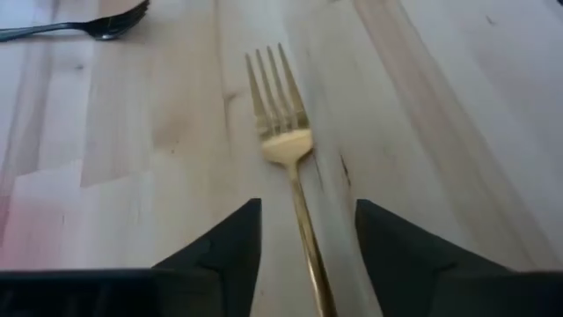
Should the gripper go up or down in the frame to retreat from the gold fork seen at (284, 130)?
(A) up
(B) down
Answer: B
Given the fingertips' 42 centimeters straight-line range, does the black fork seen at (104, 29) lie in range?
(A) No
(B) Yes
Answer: B
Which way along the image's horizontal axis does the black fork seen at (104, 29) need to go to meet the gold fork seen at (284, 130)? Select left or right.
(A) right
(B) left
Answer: A
